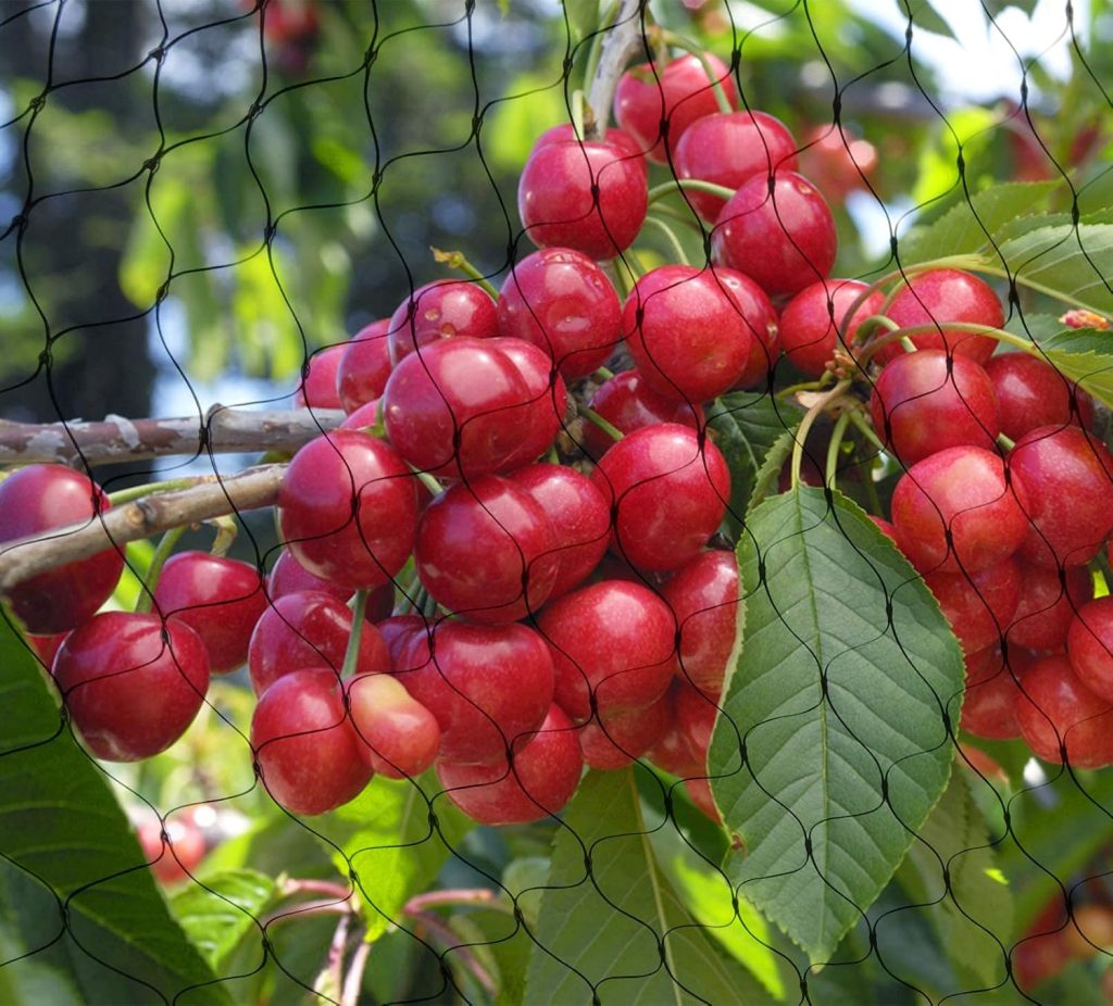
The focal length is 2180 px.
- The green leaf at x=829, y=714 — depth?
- 335 mm
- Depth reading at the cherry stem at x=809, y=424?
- 353 mm
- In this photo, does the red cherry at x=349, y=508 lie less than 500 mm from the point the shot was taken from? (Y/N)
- Y
